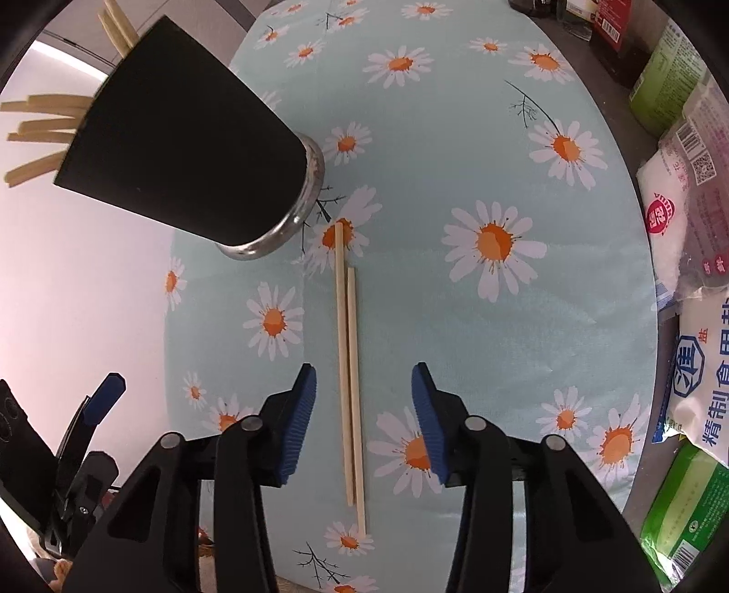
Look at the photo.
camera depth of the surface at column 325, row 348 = 0.179 m.
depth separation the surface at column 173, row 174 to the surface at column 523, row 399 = 0.030 m.
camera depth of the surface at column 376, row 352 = 0.168 m.
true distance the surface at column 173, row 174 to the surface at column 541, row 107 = 0.248 m.
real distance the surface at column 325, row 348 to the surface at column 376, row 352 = 0.034 m.
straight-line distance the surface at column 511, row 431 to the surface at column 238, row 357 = 0.201 m.
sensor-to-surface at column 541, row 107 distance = 0.140 m.
